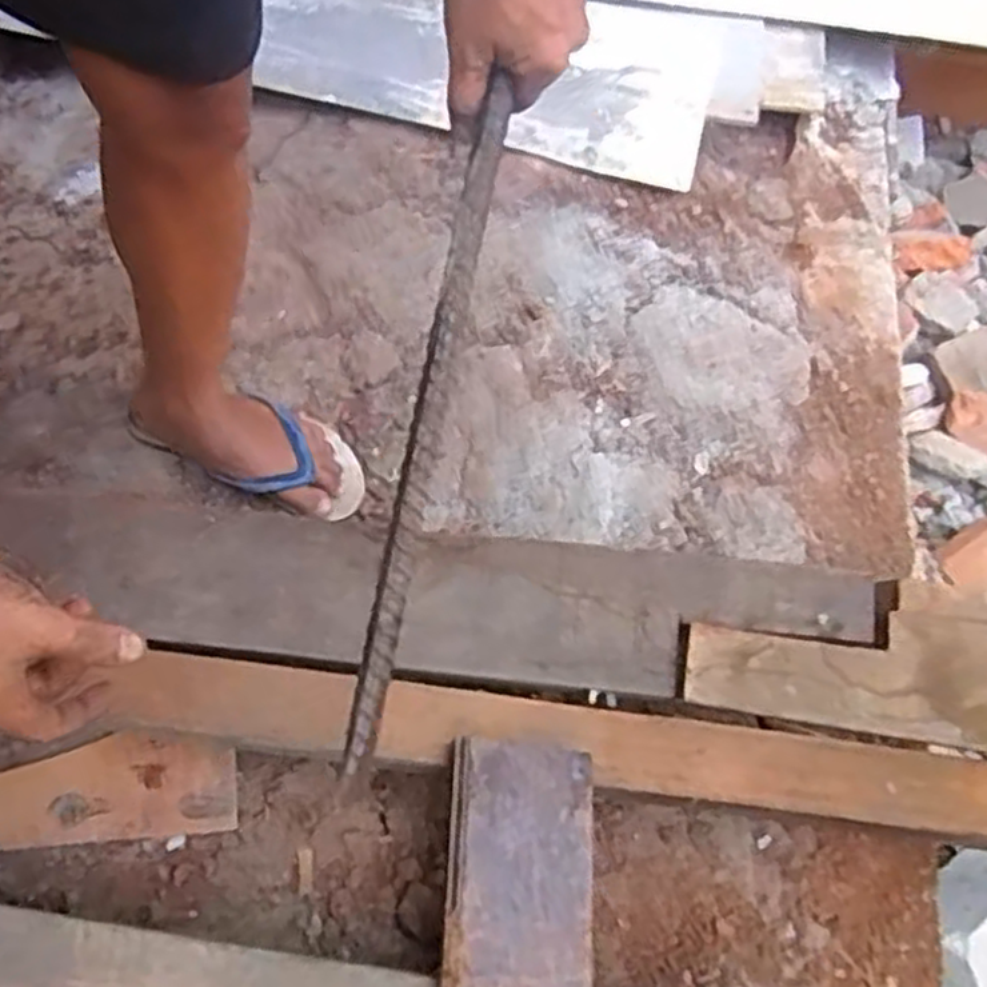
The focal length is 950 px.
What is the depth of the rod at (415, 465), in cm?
54.0
